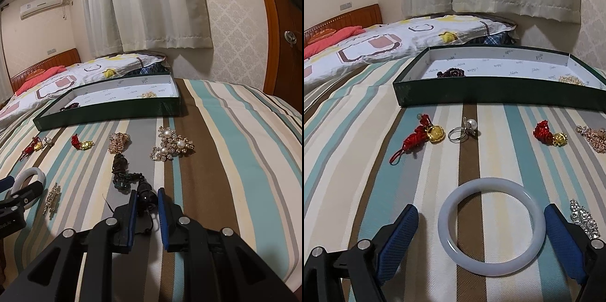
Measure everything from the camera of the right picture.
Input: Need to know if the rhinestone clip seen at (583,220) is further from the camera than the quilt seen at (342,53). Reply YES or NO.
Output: NO
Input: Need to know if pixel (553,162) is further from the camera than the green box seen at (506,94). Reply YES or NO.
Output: NO
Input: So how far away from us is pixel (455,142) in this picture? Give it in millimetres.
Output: Seen from the camera, pixel (455,142) lies at a depth of 173mm.
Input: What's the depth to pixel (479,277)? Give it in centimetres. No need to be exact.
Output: The estimated depth of pixel (479,277) from the camera is 9cm.
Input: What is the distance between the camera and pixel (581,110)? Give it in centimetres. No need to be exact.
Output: From the viewpoint of this photo, pixel (581,110) is 21cm away.
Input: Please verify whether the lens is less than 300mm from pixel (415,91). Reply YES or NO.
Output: YES
